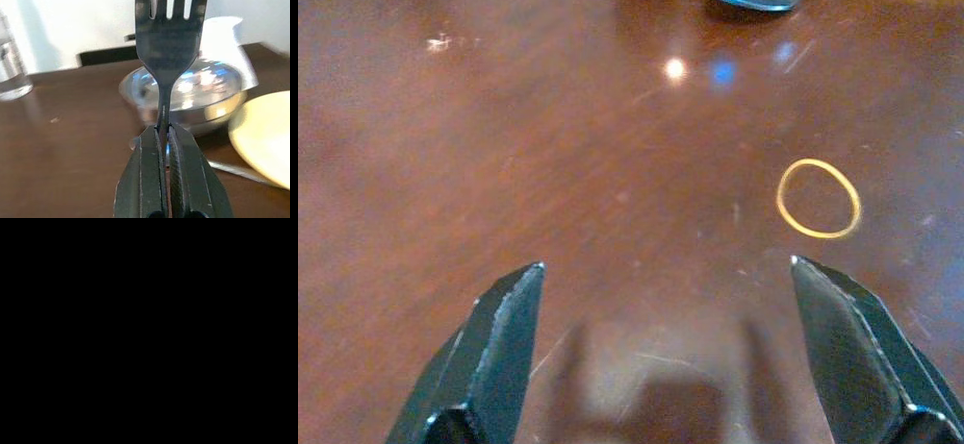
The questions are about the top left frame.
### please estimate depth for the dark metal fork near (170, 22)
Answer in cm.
about 11.2 cm

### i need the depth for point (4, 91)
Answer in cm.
about 49.2 cm

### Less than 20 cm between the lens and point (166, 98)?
yes

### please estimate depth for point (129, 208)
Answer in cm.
about 6.7 cm

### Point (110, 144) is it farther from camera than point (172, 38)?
yes

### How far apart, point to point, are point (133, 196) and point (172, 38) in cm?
about 7.3 cm

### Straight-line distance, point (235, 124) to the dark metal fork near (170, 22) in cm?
about 22.8 cm

